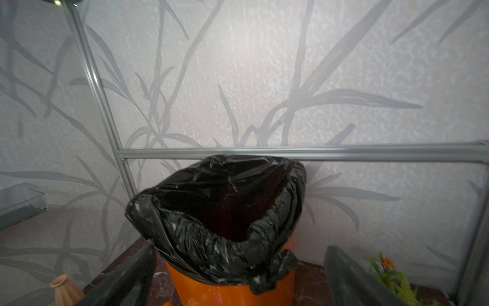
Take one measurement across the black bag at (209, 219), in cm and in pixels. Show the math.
Real size ≈ 30.5 cm
Opposite edges: (126, 210), (294, 229)
Size in the image = sqrt((294 - 126)^2 + (229 - 210)^2) = 169 px
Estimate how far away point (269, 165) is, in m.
0.46
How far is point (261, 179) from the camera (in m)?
0.48
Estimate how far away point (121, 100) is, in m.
0.72
